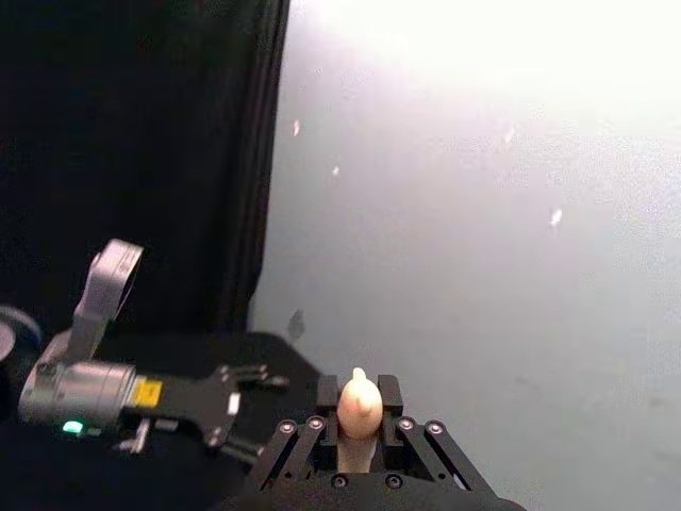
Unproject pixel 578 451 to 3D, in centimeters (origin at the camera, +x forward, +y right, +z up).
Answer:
(41.1, 23.8, -19.4)

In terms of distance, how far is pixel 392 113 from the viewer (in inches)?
25.92

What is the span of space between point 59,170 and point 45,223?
0.10 metres

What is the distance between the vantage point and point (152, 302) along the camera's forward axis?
952 mm

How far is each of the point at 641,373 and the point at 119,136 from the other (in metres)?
0.92

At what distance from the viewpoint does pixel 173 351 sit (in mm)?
777

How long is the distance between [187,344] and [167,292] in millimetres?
200

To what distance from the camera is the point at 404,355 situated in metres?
0.61

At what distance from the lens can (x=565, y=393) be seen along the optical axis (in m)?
0.42

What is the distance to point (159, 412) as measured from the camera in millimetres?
361

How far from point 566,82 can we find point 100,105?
2.639ft

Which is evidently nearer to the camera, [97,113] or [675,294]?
[675,294]

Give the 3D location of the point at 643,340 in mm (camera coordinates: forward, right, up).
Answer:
(371, 273, -76)

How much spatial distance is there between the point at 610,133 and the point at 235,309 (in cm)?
84.6

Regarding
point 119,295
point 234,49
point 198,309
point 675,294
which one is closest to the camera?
point 119,295

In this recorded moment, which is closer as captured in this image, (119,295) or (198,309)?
(119,295)

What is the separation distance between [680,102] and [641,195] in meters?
0.08

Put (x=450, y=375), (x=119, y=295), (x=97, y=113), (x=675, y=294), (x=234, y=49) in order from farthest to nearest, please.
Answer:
1. (x=234, y=49)
2. (x=97, y=113)
3. (x=450, y=375)
4. (x=675, y=294)
5. (x=119, y=295)

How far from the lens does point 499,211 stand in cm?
49.5

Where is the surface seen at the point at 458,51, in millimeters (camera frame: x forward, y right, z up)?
(556, 160, 273)

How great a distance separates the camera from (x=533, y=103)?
466 millimetres

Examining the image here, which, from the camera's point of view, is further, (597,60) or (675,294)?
(597,60)

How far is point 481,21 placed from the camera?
526mm
